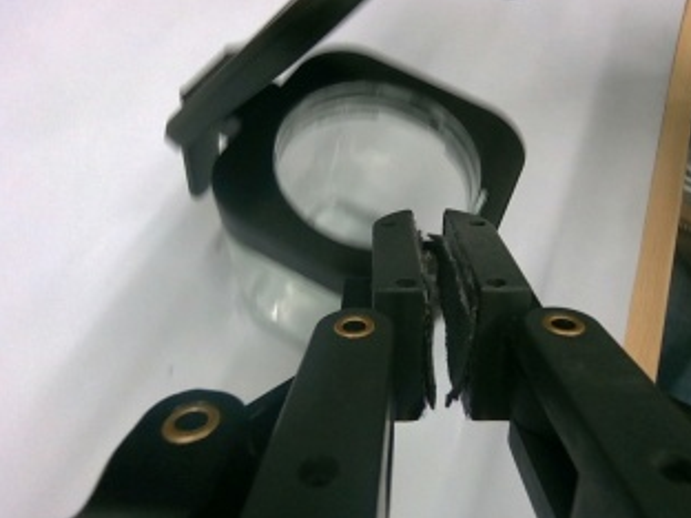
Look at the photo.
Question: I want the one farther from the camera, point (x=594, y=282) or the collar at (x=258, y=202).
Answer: point (x=594, y=282)

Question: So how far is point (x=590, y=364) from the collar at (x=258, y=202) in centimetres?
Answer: 8.7

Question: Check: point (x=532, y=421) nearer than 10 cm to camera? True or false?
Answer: true

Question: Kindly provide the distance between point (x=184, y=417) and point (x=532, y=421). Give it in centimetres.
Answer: 4.8

